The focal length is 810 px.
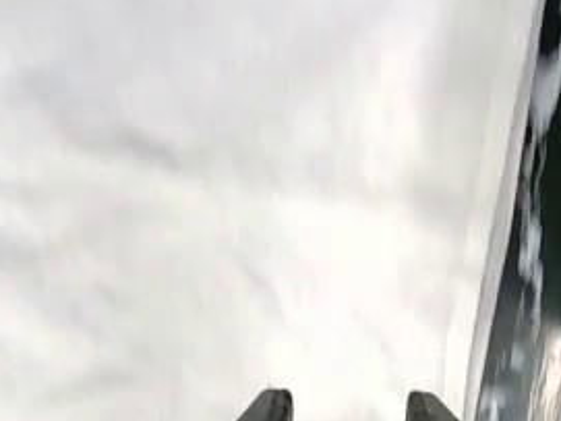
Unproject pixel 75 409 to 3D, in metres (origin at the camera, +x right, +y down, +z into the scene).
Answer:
(-0.092, 0.089, 0.365)

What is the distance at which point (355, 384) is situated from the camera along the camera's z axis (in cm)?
31.5

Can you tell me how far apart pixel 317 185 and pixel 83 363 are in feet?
0.447

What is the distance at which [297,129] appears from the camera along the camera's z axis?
12.14 inches

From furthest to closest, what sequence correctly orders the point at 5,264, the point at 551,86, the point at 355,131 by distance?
1. the point at 5,264
2. the point at 355,131
3. the point at 551,86

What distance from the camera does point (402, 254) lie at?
300mm

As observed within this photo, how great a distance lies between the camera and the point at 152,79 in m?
0.327

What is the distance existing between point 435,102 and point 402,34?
0.086 ft

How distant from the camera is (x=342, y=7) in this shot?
29.6cm

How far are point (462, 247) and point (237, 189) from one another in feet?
0.296

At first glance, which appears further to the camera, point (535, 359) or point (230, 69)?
point (230, 69)

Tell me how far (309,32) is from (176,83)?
5.7 centimetres

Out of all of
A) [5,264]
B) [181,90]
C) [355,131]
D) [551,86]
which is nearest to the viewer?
[551,86]

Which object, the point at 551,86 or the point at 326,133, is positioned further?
the point at 326,133

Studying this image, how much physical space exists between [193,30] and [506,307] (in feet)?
0.513

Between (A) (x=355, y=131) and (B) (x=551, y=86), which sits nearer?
(B) (x=551, y=86)

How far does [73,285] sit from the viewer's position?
1.166ft

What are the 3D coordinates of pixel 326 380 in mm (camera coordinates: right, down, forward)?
(18, 68, 319)

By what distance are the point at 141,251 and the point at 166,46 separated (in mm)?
82

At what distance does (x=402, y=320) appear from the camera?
11.96 inches

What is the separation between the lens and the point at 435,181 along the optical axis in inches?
11.50

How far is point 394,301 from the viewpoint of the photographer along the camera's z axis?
0.998ft

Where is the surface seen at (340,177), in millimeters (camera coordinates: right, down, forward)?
(23, -12, 304)
